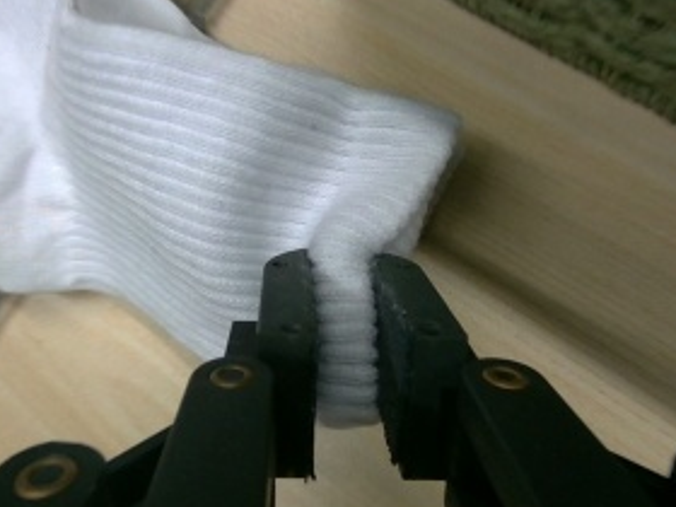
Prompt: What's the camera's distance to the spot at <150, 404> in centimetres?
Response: 14.4

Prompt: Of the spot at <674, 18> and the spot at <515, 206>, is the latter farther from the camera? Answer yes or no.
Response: Yes.

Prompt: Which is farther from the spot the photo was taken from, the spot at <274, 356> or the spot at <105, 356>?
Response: spot at <105, 356>

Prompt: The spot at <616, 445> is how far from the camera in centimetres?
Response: 13.0

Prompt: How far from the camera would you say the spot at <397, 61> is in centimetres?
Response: 14.7

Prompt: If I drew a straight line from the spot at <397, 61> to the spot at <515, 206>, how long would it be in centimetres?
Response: 5.1

